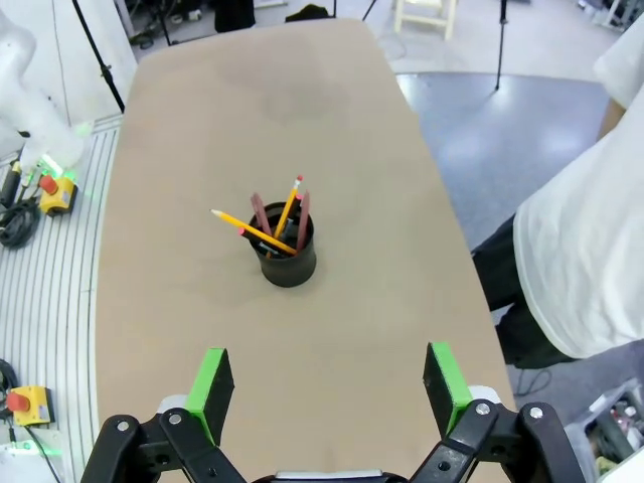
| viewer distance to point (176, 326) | 49.5 centimeters |
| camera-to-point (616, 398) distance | 103.1 centimeters |
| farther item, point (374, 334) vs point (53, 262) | Point (53, 262) |
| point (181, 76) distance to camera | 73.8 centimeters |
